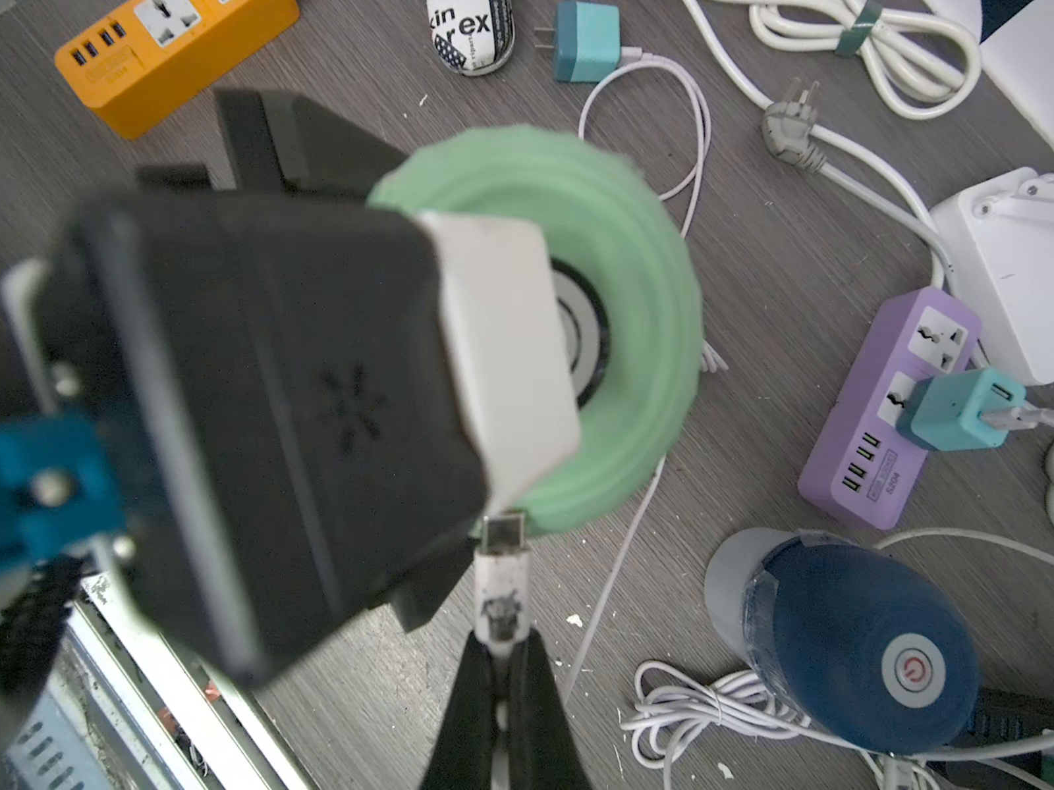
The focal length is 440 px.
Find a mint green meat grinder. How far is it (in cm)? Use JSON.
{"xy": [640, 286], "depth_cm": 8.3}
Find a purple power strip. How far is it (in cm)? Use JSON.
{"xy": [887, 411], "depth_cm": 29.4}
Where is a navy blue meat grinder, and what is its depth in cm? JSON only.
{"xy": [859, 642], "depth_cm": 19.8}
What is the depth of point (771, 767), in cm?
29.5
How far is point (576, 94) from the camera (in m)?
0.34
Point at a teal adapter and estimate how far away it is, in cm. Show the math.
Position in the image: (962, 411)
Opposite edges: (958, 372), (963, 450)
Apparent span = sqrt((963 - 958)^2 + (450 - 372)^2) = 78 px
True span: about 4.4 cm
Depth = focal length * true span / apparent span = 440 * 4.4 / 78 = 24.8 cm
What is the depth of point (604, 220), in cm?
8.0
